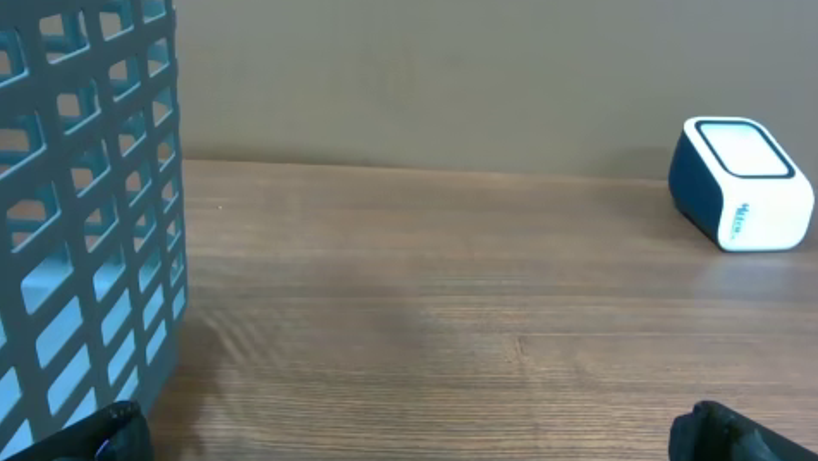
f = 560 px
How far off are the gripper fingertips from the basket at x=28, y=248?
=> 14.0 cm
